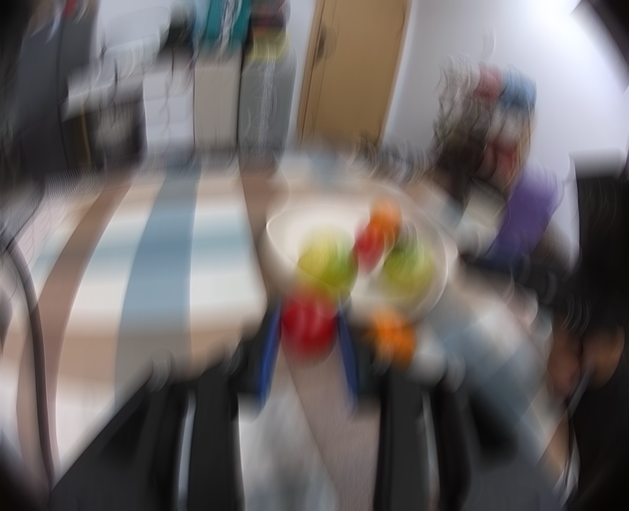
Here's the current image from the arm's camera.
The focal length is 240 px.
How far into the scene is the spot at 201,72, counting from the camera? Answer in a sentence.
The z-distance from the camera to the spot at 201,72 is 56.3 inches.
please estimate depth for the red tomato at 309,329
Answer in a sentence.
From where the picture was taken, the red tomato at 309,329 is about 4.1 inches away.
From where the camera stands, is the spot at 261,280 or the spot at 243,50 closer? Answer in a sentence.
Comparing the spot at 261,280 and the spot at 243,50, the smaller distance from the camera belongs to the spot at 261,280.
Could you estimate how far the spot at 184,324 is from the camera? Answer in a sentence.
From the viewpoint of this photo, the spot at 184,324 is 8.7 inches away.
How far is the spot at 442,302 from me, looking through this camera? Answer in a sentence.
Relative to the camera, the spot at 442,302 sits at a depth of 12.0 inches.
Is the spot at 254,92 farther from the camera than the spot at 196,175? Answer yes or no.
yes
